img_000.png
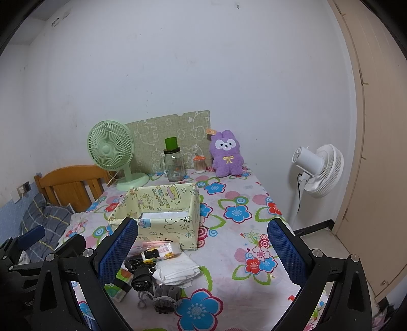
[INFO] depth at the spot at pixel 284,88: 650 mm
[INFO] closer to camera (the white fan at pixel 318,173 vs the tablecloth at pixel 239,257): the tablecloth
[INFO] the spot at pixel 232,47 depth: 570 mm
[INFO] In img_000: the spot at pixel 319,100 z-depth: 659 mm
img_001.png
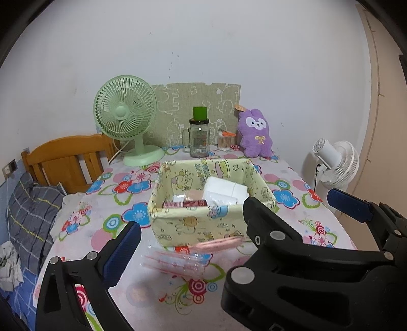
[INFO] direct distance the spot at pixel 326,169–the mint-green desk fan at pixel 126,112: 920 mm
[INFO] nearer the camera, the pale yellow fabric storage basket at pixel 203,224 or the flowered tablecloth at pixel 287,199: the pale yellow fabric storage basket
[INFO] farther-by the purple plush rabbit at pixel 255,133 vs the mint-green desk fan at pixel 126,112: 181 mm
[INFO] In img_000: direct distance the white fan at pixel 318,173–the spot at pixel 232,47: 746 mm
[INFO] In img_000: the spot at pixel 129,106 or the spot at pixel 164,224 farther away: the spot at pixel 129,106
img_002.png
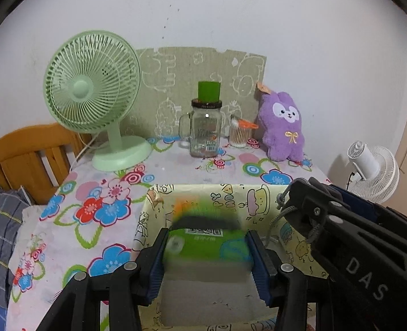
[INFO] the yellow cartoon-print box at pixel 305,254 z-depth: 168 mm
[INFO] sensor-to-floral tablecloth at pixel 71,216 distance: 258 mm
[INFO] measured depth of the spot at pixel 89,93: 248 mm
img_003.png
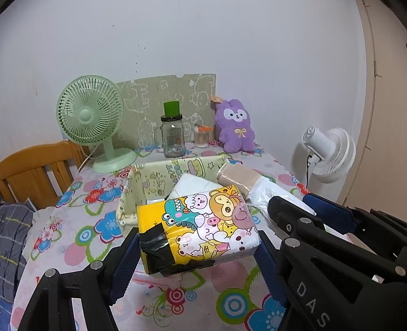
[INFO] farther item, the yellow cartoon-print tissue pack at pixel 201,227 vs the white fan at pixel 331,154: the white fan
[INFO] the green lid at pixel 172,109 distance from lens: 533 mm
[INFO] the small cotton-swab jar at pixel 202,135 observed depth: 642 mm
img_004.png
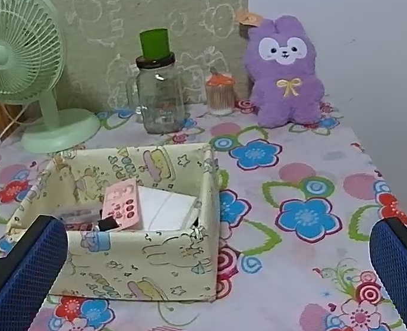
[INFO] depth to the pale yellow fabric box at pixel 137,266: 320 mm
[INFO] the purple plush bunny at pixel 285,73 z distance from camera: 627 mm
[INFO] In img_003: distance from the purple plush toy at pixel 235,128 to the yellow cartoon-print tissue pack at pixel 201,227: 542 mm
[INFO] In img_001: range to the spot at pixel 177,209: 208 mm
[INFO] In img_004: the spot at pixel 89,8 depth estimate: 695 mm
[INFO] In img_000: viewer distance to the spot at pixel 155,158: 790 mm
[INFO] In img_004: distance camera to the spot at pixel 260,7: 684 mm
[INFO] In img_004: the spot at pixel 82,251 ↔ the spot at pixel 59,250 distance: 215 mm
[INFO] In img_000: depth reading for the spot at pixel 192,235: 304 mm
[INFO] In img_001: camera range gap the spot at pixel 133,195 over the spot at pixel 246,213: 286 mm
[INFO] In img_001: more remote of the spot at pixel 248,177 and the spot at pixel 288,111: the spot at pixel 288,111
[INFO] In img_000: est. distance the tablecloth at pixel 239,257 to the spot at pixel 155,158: 648 mm
